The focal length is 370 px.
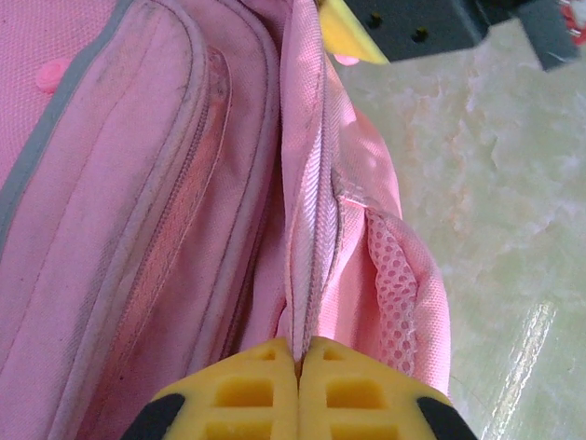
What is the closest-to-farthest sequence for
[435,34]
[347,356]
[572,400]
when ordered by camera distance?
[347,356], [435,34], [572,400]

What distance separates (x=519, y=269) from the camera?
0.226 m

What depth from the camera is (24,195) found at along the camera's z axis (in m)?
0.120

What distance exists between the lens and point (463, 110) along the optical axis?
0.889ft

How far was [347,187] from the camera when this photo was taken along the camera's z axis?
0.330 feet

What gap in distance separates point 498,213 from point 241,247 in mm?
196

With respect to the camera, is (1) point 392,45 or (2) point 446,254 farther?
(2) point 446,254

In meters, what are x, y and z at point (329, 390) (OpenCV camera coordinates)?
(0.007, 0.032, 0.069)

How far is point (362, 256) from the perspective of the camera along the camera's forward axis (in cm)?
11.5

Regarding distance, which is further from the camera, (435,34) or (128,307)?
(435,34)

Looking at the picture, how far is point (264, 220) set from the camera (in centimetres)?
12.5

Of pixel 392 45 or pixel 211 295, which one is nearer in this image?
pixel 211 295

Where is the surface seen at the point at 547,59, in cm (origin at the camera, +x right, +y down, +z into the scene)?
(7.4, -4.7, 10.5)

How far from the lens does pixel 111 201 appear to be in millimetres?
109

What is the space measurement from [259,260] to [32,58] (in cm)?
12.7

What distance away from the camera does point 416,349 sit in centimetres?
9.9

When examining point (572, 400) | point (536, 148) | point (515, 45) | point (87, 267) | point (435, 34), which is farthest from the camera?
point (515, 45)

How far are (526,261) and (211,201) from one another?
0.681 feet

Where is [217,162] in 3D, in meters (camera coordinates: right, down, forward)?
(-0.025, -0.019, 0.123)

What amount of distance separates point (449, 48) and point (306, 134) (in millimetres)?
78

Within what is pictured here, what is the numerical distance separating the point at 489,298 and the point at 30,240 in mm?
232

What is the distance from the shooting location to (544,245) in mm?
232

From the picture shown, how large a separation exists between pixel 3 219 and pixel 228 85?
0.087 m
